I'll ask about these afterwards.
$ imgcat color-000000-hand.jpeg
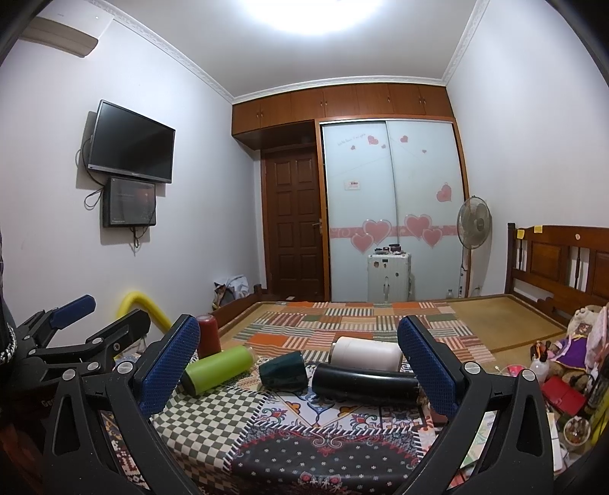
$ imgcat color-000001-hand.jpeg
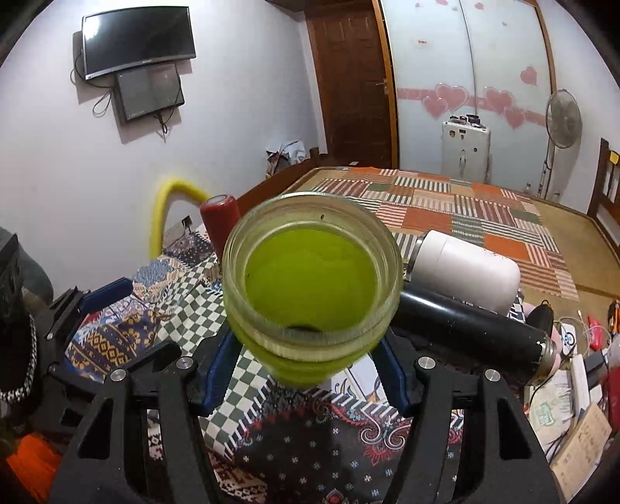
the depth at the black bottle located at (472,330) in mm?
Around 173 mm.
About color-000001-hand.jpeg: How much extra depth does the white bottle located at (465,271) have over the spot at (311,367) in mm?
Around 138 mm.
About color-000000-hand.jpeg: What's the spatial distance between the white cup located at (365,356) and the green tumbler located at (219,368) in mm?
Around 288 mm.
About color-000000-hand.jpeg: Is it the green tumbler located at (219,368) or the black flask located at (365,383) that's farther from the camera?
The green tumbler.
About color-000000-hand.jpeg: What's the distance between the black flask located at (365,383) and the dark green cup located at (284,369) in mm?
Around 151 mm.
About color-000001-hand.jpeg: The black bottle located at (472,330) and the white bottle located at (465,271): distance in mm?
Around 69 mm.
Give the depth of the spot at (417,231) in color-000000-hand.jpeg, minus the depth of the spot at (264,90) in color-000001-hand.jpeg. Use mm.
407 mm.
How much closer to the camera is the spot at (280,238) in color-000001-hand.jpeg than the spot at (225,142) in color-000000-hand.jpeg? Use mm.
2247 mm.
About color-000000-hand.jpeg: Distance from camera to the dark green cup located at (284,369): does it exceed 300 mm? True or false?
True.
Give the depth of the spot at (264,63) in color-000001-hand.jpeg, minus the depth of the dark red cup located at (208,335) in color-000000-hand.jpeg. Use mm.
1124 mm.
